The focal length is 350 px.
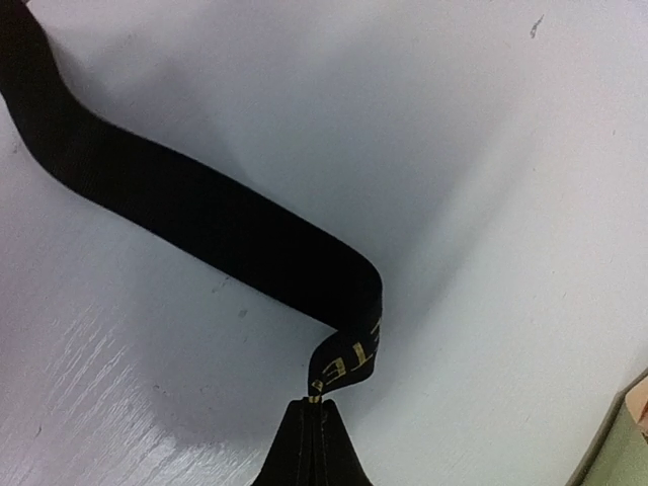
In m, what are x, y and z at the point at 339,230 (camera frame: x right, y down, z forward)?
(0.008, -0.002, 0.107)

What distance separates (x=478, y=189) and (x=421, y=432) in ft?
0.322

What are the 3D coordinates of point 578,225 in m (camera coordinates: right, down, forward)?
(0.132, -0.006, 0.138)

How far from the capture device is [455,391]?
0.121m

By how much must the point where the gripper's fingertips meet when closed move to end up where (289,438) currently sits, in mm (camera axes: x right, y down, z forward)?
(-6, -5, -23)

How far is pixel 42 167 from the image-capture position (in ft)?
0.275

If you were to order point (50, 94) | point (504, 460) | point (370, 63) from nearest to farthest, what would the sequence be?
point (50, 94) → point (370, 63) → point (504, 460)

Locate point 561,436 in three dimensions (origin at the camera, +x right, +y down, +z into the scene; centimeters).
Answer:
(14.8, 12.0, 14.6)

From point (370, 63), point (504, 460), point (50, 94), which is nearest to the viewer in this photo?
point (50, 94)

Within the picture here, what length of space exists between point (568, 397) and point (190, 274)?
202mm

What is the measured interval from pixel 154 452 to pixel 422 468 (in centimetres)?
10.8

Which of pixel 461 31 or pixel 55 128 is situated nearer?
pixel 55 128

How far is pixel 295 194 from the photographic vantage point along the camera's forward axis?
0.339 feet

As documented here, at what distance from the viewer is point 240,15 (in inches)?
3.86

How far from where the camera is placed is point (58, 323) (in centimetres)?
8.6

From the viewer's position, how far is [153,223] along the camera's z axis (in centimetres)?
9.1

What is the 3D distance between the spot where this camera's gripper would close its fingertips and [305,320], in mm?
28

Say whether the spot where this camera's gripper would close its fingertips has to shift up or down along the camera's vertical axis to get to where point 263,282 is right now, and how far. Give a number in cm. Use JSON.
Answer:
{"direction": "up", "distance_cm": 3.8}

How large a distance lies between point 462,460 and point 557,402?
2.66 inches

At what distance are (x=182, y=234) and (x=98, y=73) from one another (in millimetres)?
61

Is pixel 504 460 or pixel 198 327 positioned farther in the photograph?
pixel 504 460

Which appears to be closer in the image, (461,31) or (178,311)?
(178,311)

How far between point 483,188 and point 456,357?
66 mm

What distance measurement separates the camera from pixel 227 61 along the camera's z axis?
98mm

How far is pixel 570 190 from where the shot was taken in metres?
0.135

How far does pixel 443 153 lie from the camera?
0.116 metres

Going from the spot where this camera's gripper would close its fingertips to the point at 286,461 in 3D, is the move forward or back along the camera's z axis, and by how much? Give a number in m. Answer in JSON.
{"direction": "back", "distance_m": 0.032}
